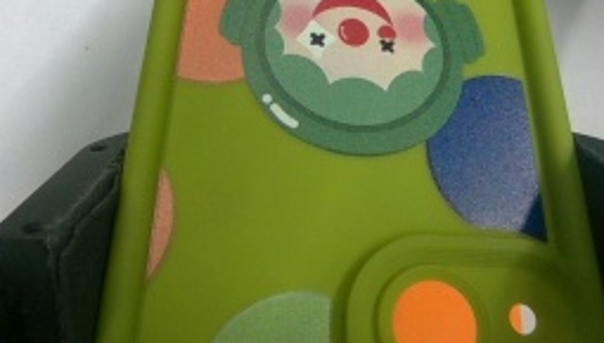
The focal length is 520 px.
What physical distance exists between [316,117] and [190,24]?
0.026m

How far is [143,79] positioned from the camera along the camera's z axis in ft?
0.262

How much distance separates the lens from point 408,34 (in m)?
0.086

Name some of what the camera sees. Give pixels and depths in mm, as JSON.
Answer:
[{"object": "green phone case", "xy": [335, 138], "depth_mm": 79}]

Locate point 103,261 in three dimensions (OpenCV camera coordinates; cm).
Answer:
(-2.7, 1.2, 7.2)

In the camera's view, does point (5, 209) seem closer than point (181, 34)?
No

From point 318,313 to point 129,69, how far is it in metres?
0.142

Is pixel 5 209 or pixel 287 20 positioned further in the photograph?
pixel 5 209

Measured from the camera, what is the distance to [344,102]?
81 mm

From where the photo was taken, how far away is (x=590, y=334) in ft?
0.237

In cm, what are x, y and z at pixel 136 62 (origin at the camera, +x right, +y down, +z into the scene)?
(-6.1, -4.0, 18.6)

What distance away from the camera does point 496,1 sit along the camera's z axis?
3.54 inches

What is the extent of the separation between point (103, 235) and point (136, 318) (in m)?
0.012

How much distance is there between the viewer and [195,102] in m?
0.080

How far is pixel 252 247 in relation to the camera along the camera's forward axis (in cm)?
7.4

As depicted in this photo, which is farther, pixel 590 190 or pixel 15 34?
pixel 15 34

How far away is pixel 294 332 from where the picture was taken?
0.071 meters
